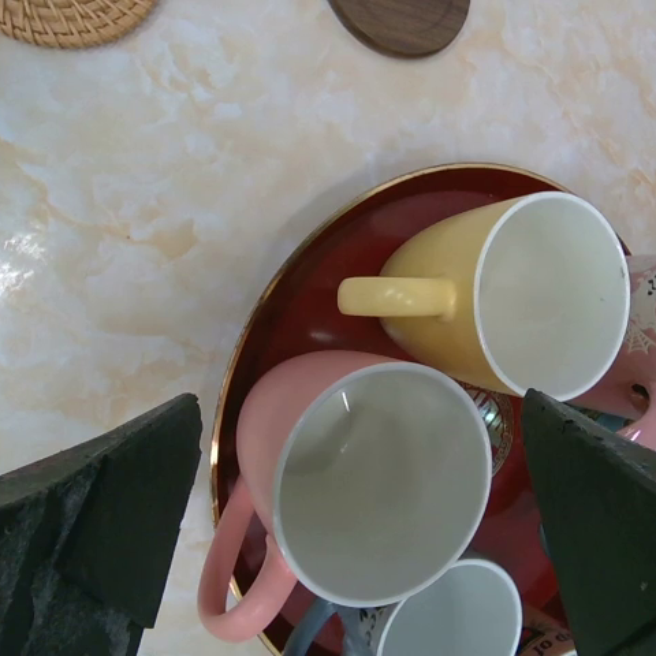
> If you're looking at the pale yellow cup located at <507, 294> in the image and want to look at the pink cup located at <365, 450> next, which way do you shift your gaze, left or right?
left
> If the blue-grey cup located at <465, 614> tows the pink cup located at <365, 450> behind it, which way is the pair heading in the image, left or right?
right
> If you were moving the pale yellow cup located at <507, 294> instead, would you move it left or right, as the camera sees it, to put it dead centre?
left
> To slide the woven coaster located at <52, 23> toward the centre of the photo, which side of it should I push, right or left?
left
